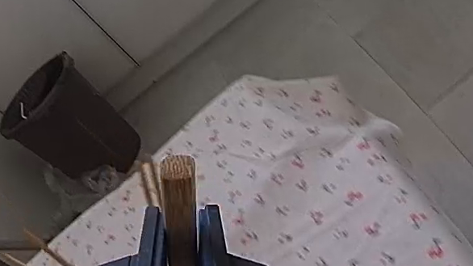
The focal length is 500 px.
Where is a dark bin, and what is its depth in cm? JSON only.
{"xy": [59, 116], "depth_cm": 112.2}
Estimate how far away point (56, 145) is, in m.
1.164
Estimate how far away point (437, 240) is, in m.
0.360
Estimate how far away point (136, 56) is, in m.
1.394
